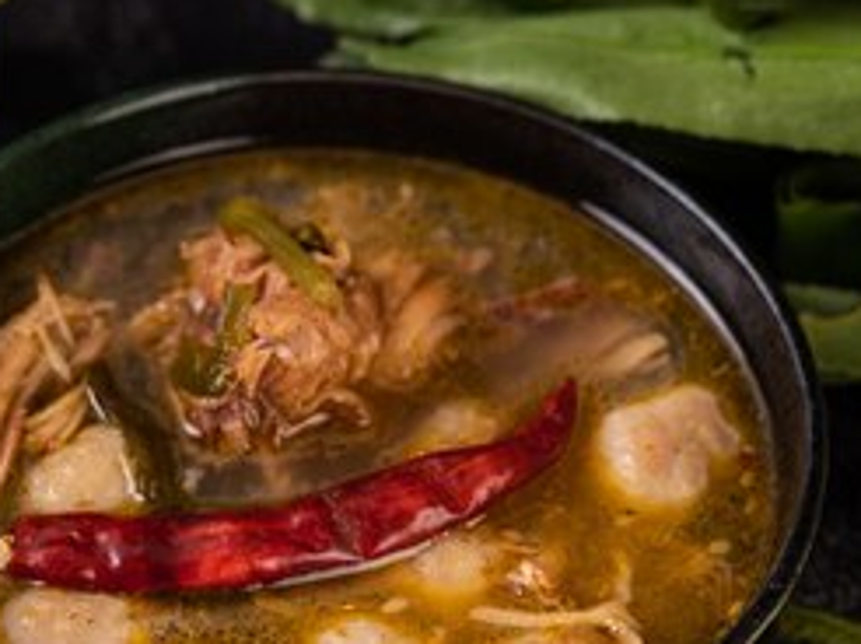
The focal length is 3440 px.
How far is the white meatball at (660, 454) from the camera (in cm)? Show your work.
Edge pixels: (594, 446), (744, 446)
Real size ≈ 2.2 cm
Apparent size = 744 − 594 = 150 px
Depth = focal length × real size ÷ apparent size = 3440 × 2.2 ÷ 150 = 50.5 cm
